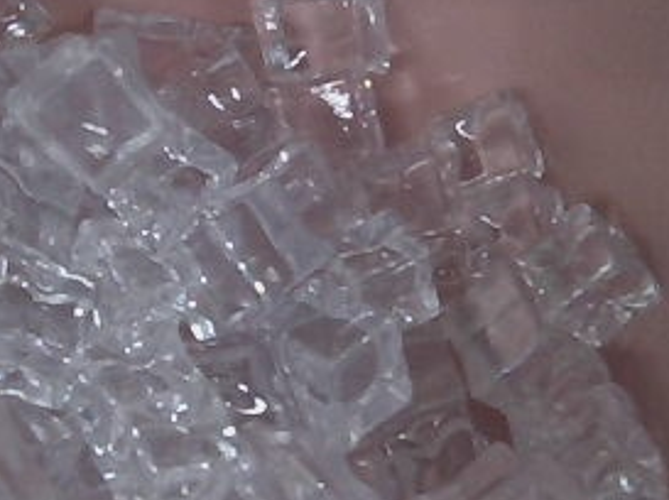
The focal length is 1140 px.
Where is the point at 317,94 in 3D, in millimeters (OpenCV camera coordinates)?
(-4, -32, 235)

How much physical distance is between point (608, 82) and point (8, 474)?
0.137m

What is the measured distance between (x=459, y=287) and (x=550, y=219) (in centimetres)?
2.3

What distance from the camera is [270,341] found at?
0.199 meters

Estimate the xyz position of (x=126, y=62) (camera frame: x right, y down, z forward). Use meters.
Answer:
(-0.042, -0.038, 0.226)

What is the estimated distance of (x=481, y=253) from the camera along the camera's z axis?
217 millimetres

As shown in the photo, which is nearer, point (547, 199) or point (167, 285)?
point (167, 285)

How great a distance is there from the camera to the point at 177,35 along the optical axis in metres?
0.243

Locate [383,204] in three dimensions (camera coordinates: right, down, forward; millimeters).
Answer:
(10, -9, 226)

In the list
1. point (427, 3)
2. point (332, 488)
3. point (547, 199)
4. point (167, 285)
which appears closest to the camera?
point (332, 488)

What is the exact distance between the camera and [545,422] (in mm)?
197

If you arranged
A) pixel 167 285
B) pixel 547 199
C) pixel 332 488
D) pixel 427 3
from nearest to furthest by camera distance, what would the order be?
pixel 332 488 → pixel 167 285 → pixel 547 199 → pixel 427 3

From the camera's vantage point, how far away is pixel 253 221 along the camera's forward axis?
0.675 feet

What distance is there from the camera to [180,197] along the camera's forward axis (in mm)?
213

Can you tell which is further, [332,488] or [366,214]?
[366,214]

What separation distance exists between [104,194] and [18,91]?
0.027 m

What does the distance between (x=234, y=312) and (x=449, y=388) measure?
41 mm

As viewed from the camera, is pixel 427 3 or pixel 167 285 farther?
pixel 427 3

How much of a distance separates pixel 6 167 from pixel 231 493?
0.078 meters

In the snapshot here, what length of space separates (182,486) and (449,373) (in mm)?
54

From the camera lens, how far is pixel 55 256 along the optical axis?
8.11 inches

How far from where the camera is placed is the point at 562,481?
0.184 m

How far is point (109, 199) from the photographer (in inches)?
8.37
